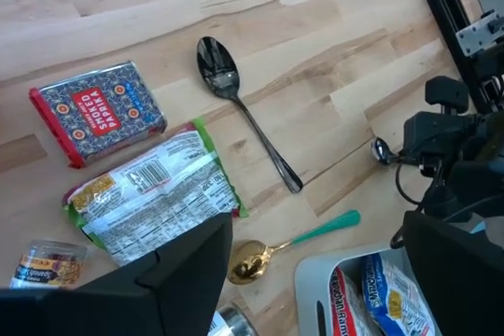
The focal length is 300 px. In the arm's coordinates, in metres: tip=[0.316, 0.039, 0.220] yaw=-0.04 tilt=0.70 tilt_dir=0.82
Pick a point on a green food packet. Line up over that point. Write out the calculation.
Green food packet: pixel (153, 197)
Spot straight below the gripper: (193, 221)
Offset right in the picture: about -0.042 m
Offset up in the picture: about 0.021 m
Picture right, in the arm's axes = (cos(yaw), sin(yaw)) = (cos(-0.04), sin(-0.04)) = (0.999, -0.040)
Picture up, in the arm's axes = (-sin(yaw), cos(yaw)) = (0.040, 0.999)
Move = offset right * picture right + offset up * picture up = -0.042 * (0.999, -0.040) + 0.021 * (0.040, 0.999) = (-0.041, 0.023) m
Target = tip + move = (0.316, 0.039) + (-0.041, 0.023) = (0.275, 0.062) m
Distance to move = sqrt((-0.041)^2 + 0.023^2) = 0.047 m
Lined up before moving (within 0.02 m)? 0.047 >= 0.02, so no
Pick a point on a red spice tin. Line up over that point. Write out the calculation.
Red spice tin: pixel (97, 104)
Spot straight below the gripper: (193, 221)
Offset right in the picture: about -0.091 m
Offset up in the picture: about 0.096 m
Picture right, in the arm's axes = (cos(yaw), sin(yaw)) = (cos(-0.04), sin(-0.04)) = (0.999, -0.040)
Picture up, in the arm's axes = (-sin(yaw), cos(yaw)) = (0.040, 0.999)
Move = offset right * picture right + offset up * picture up = -0.091 * (0.999, -0.040) + 0.096 * (0.040, 0.999) = (-0.087, 0.100) m
Target = tip + move = (0.316, 0.039) + (-0.087, 0.100) = (0.229, 0.139) m
Distance to move = sqrt((-0.087)^2 + 0.100^2) = 0.133 m
Lined up before moving (within 0.02 m)? 0.133 >= 0.02, so no
